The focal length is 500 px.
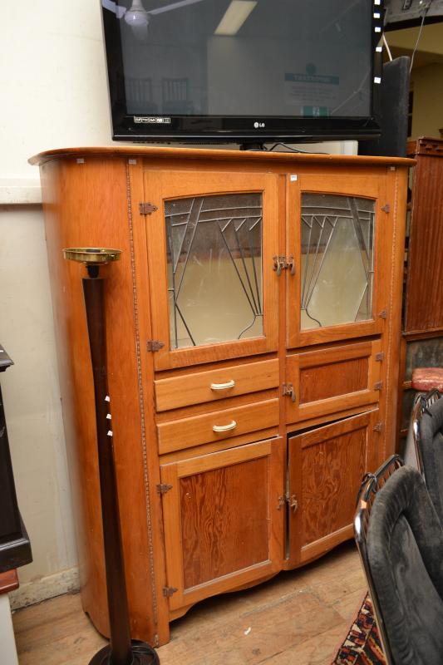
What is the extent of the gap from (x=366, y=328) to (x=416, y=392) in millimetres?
624

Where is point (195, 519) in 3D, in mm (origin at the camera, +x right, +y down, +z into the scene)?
(-88, 637, 1699)

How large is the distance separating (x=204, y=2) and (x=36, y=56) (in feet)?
1.92

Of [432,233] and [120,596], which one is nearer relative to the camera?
[120,596]

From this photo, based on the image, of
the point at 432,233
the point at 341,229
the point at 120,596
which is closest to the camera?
the point at 120,596

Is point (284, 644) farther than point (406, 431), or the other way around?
point (406, 431)

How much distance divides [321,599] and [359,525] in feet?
4.34

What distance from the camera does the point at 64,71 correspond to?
1.72 metres

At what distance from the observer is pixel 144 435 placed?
1580 millimetres

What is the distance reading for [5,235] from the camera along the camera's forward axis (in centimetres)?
173

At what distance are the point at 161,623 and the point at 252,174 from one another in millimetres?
1524

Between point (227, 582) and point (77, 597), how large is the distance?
63 cm

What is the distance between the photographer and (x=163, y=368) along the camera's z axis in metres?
1.56

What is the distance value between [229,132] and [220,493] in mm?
1248

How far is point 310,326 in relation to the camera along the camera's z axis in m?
1.84

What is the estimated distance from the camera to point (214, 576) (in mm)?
1776

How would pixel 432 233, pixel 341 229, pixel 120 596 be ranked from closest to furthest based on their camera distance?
pixel 120 596 → pixel 341 229 → pixel 432 233

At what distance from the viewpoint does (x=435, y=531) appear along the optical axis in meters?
0.96

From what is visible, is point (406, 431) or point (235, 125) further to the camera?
point (406, 431)

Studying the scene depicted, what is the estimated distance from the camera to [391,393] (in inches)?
81.3

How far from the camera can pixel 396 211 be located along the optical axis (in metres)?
1.92

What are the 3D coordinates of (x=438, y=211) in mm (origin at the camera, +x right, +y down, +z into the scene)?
(962, -536, 2217)

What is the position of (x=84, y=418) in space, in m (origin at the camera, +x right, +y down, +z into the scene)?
(-0.44, 0.28, 1.61)
